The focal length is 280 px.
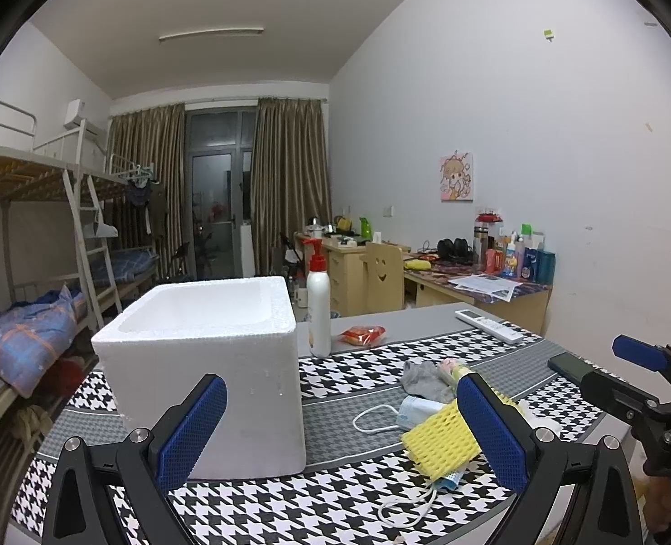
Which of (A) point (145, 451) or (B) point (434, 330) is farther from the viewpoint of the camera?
(B) point (434, 330)

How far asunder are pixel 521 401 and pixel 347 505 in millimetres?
286

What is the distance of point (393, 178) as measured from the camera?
232.8 cm

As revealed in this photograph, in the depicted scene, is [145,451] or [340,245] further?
[340,245]

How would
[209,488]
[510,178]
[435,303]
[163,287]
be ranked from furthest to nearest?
[510,178], [435,303], [163,287], [209,488]

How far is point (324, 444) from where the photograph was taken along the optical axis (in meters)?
0.267

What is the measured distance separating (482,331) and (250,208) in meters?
3.782

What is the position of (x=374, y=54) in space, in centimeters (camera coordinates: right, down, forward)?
(39.2, -236.4, 231.0)

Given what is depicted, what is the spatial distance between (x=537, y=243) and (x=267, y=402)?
1.344 meters

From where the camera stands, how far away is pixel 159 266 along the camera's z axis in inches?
129.98

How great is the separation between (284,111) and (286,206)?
4.768 feet

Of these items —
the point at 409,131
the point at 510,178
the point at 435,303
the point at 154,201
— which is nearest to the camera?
the point at 435,303

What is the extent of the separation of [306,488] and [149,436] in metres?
0.214

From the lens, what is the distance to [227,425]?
191 millimetres

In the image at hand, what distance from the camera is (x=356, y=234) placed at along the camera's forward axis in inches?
124.29

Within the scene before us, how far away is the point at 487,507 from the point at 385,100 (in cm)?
282.4

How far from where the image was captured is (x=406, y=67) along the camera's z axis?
6.096ft

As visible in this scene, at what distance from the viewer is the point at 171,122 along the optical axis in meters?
3.020

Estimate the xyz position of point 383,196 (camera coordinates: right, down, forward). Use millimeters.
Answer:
(441, -718, 2531)

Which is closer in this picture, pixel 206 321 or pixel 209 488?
pixel 209 488

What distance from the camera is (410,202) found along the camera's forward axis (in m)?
2.112

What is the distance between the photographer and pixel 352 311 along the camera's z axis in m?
2.029

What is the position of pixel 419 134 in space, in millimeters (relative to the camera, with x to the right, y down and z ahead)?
(628, -1065, 1881)
